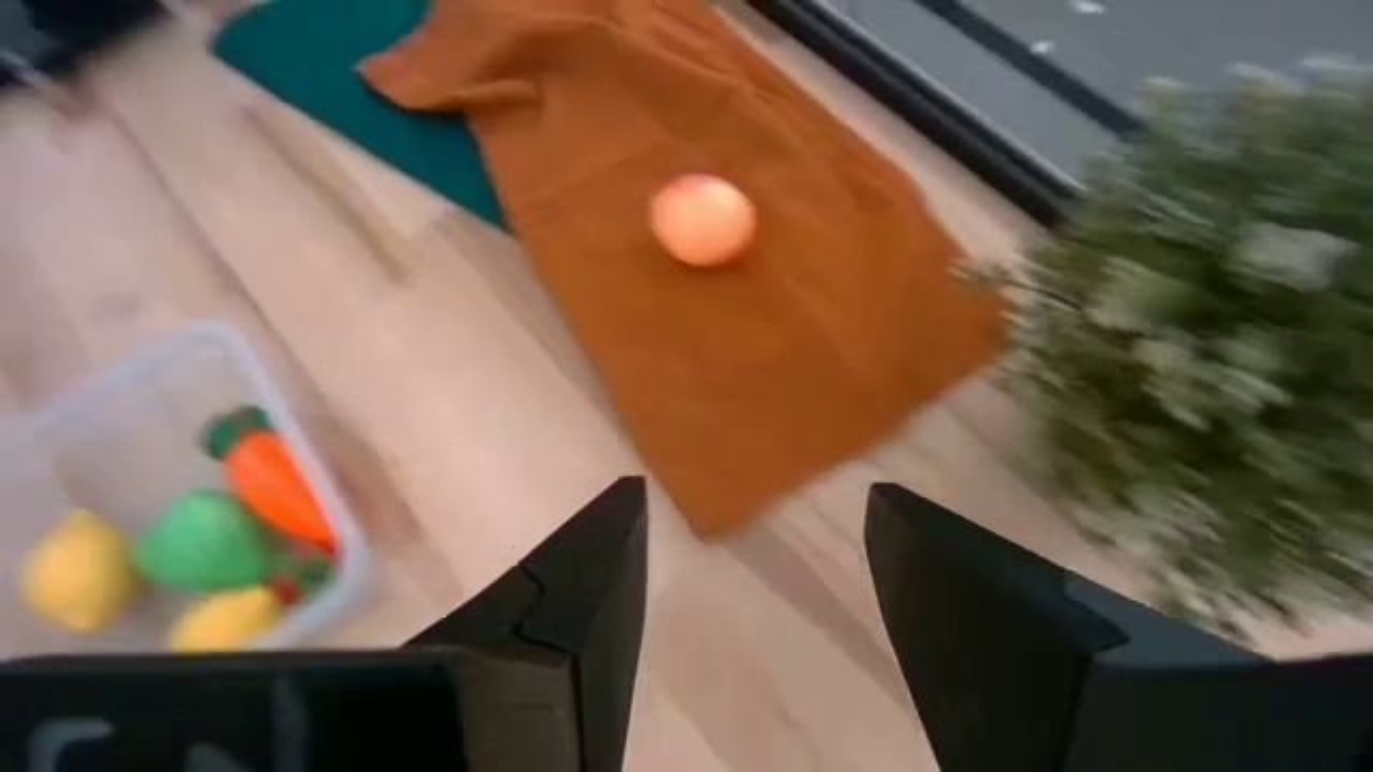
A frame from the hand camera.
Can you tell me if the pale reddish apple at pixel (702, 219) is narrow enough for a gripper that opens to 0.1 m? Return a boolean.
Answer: true
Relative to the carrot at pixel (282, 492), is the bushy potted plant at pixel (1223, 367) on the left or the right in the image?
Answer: right
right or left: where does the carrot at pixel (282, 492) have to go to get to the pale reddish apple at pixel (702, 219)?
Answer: right
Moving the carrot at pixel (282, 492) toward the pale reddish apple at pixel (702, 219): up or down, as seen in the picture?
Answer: up
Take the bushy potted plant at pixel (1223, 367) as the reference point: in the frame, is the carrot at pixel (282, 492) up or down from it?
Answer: down
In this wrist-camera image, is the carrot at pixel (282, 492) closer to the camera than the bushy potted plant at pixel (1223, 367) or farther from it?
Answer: farther
